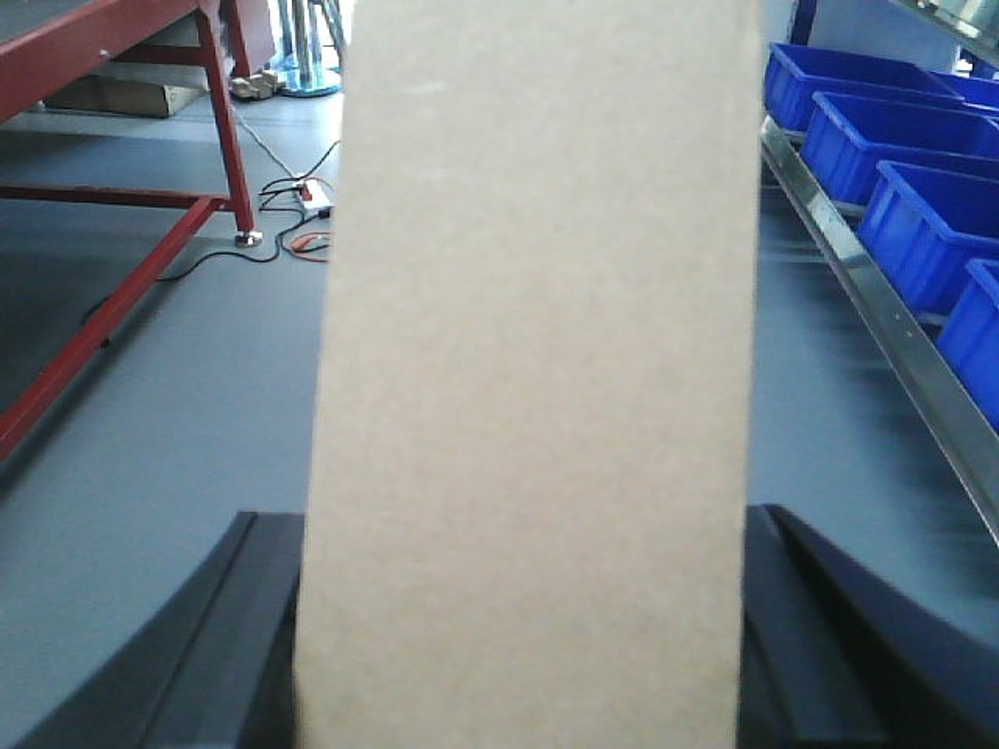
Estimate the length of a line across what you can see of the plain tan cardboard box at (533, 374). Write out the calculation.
Real span: about 4.4 cm
Edge pixels: (320, 365), (750, 384)
Span in the image = sqrt((750 - 320)^2 + (384 - 365)^2) = 430 px
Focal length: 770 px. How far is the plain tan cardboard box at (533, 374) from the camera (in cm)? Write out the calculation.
Depth = focal length * real span / span in the image = 770 * 4.4 / 430 = 7.9 cm
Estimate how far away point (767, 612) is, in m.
0.085
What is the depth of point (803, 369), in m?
1.882
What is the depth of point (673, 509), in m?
0.078
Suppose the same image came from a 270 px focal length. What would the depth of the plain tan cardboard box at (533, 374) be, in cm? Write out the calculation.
Depth = focal length * real span / span in the image = 270 * 4.4 / 430 = 2.8 cm
